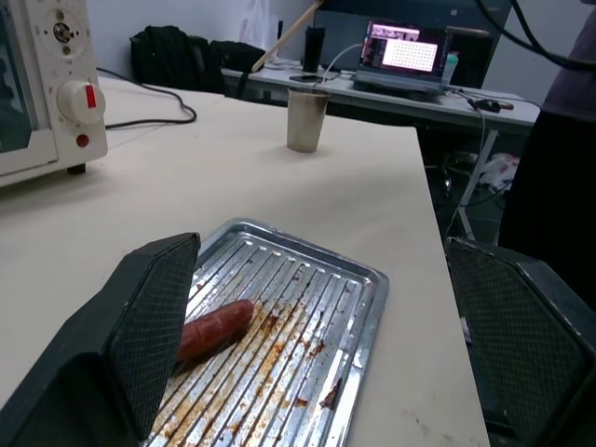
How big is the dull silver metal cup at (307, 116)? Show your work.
True size: about 9.0 cm
Edges: (307, 152), (308, 89)
Size in the image = sqrt((308 - 307)^2 + (152 - 89)^2) = 63 px
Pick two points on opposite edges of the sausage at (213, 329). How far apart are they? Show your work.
True size: about 1.9 cm
Edges: (205, 315), (221, 343)
Size in the image = sqrt((221 - 205)^2 + (343 - 315)^2) = 32 px
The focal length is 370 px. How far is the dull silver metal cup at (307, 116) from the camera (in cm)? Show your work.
Distance = focal length * true size / size in the image = 370 * 9.0 / 63 = 52.9 cm
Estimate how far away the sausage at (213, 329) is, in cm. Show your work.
Distance = focal length * true size / size in the image = 370 * 1.9 / 32 = 22.0 cm
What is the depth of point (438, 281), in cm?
30.4
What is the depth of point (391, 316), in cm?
25.8
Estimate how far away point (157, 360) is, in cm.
7.4
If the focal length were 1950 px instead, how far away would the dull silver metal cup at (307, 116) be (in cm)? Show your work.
Distance = focal length * true size / size in the image = 1950 * 9.0 / 63 = 278.6 cm
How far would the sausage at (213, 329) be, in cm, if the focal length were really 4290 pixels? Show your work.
Distance = focal length * true size / size in the image = 4290 * 1.9 / 32 = 254.7 cm
